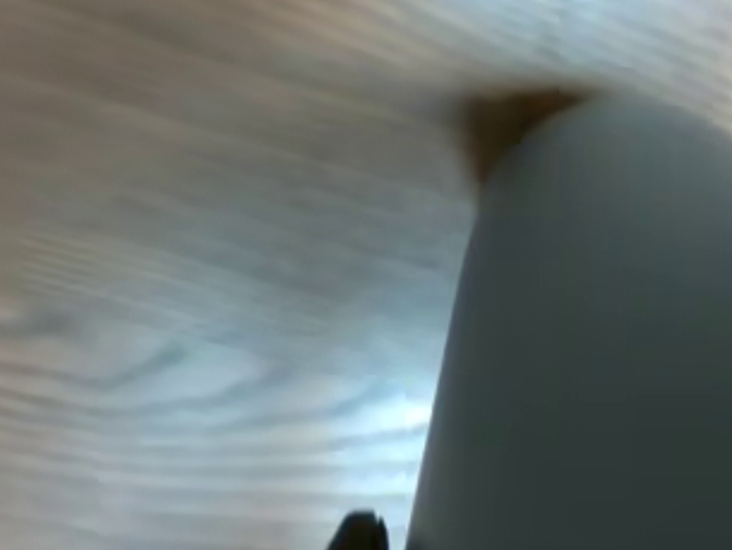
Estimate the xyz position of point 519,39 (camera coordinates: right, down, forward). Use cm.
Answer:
(4.0, -6.0, 19.7)

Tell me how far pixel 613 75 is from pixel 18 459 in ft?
0.704

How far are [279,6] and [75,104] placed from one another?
0.060m

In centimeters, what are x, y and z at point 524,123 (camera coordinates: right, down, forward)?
(4.2, -4.0, 20.6)

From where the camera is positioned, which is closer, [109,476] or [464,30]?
[464,30]

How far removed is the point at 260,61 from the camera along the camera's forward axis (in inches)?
7.94

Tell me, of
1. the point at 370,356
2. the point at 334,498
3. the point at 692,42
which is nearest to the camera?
the point at 692,42

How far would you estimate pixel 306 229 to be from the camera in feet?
0.722

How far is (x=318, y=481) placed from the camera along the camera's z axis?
0.256 m

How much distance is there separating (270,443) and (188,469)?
0.029 metres

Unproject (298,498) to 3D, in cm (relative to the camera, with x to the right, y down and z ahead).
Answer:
(-2.2, 7.3, 25.8)

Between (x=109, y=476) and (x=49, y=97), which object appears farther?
(x=109, y=476)

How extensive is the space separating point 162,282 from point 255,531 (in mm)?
94

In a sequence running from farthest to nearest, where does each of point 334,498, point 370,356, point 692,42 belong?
1. point 334,498
2. point 370,356
3. point 692,42

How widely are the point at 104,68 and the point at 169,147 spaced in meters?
0.025

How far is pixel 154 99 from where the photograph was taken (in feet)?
0.677

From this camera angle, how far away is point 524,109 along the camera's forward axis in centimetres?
20.5

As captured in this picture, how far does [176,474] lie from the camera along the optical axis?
255 mm

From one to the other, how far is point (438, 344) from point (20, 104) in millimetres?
132

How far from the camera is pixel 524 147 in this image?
0.205m

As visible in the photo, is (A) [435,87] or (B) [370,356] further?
(B) [370,356]

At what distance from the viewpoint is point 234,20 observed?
0.198 meters

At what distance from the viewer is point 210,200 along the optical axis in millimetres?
217
